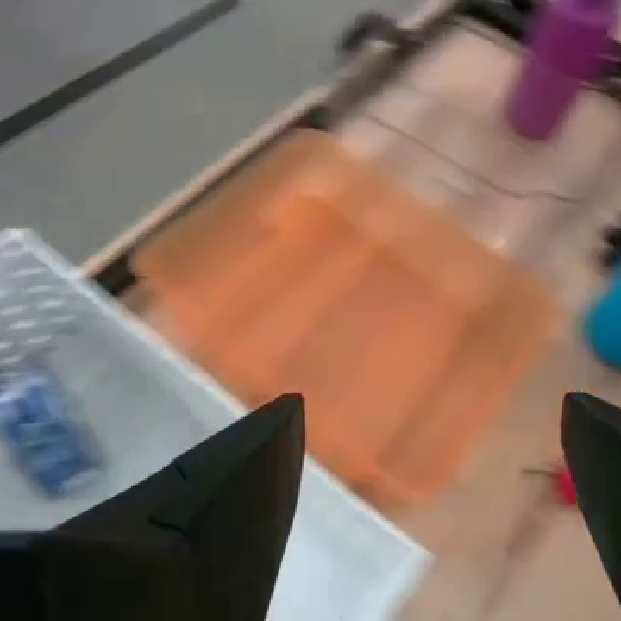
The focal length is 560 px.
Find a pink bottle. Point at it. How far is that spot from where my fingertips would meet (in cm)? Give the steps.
Where the fingertips would meet: pixel (439, 413), depth ≈ 11.0 cm
Pink bottle: pixel (549, 97), depth ≈ 53.6 cm
Forward = object depth − fingertip depth = 53.6 − 11.0 = 42.6 cm
Right of the fingertips ≈ 14.6 cm
Down from the fingertips ≈ -22.9 cm
Distance = √(forward² + right² + down²) = √(42.6² + 14.6² + (-22.9)²) = 50.5 cm
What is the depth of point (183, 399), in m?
0.352
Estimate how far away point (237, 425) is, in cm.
8.9
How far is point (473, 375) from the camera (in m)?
0.445
